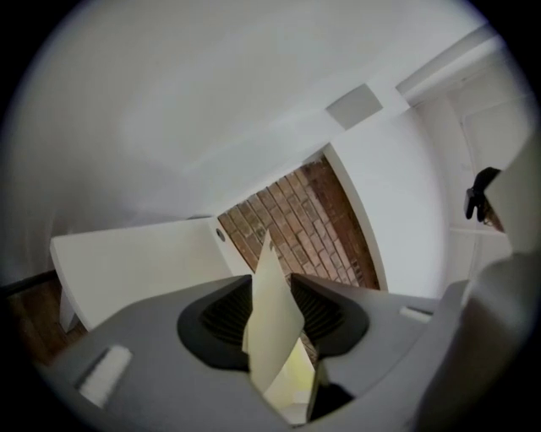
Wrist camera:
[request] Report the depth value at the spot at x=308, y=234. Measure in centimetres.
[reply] It's roughly 68 cm from the lens.
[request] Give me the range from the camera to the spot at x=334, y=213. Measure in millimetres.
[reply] It's about 700 mm away.
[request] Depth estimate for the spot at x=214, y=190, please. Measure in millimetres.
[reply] Maybe 416 mm.
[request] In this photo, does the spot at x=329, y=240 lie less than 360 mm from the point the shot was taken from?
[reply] no
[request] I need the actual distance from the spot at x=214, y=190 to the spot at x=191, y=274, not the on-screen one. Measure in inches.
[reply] 11 in
